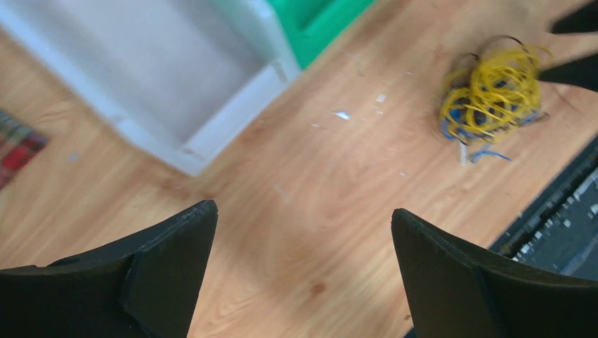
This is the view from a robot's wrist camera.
Which way should I jog the tool to line it up with the plaid cloth at (21, 141), left or right?
left

Distance from the jaw tips to the plaid cloth at (21, 141) along the approach axis? [cm] Digits only.
7.8

